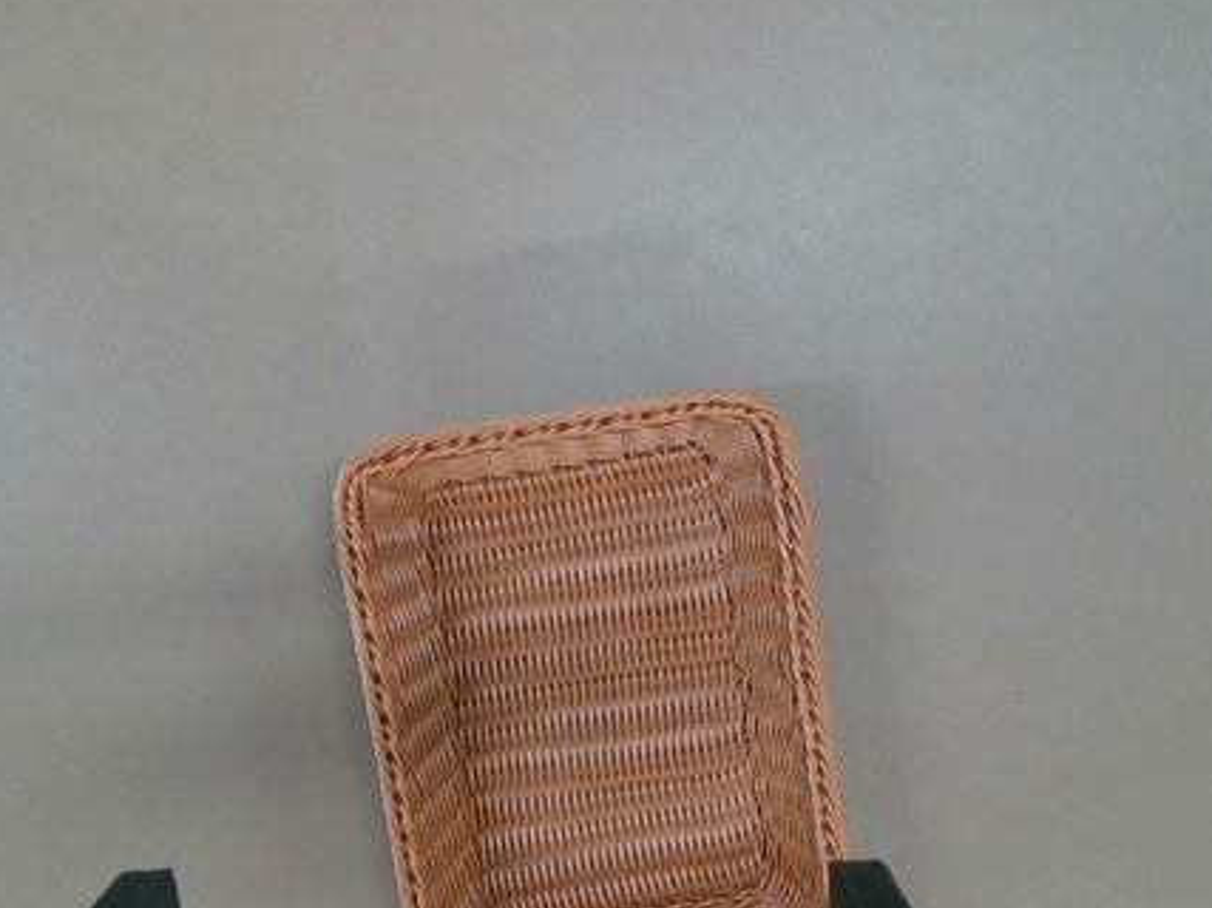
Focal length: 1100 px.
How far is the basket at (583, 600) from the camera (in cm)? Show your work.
Physical size: about 24.2 cm
Opposite edges: (378, 750), (822, 684)
Size in pixels = sqrt((822 - 378)^2 + (750 - 684)^2) = 449 px
Distance from the camera = focal length * physical size / size in pixels = 1100 * 24.2 / 449 = 59.3 cm
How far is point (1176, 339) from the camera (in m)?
0.605
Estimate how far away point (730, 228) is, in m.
0.608
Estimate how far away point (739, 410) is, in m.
0.563
